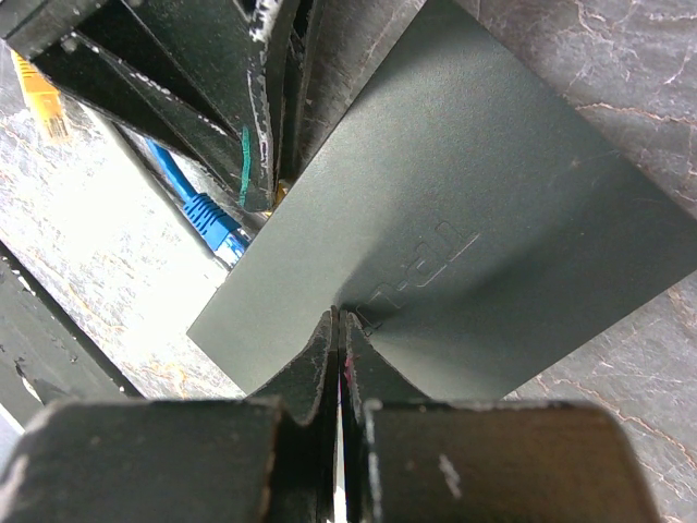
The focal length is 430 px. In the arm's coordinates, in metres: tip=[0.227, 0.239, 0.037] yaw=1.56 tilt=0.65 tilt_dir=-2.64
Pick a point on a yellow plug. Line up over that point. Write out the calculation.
Yellow plug: pixel (41, 98)
Where the gripper would land: (344, 317)
Error right in the picture ≈ -0.150 m
Error up in the picture ≈ 0.078 m
Picture right, in the arm's axes = (cos(yaw), sin(yaw)) = (cos(1.56), sin(1.56)) = (0.011, 1.000)
Picture up, in the arm's axes = (-sin(yaw), cos(yaw)) = (-1.000, 0.011)
Move = error right * picture right + error up * picture up = -0.150 * (0.011, 1.000) + 0.078 * (-1.000, 0.011) = (-0.080, -0.149) m
New position = tip + move = (0.227, 0.239) + (-0.080, -0.149) = (0.147, 0.090) m
Distance to move = sqrt((-0.080)^2 + (-0.149)^2) = 0.169 m
Already lined up (within 0.02 m)? 0.169 >= 0.02, so no
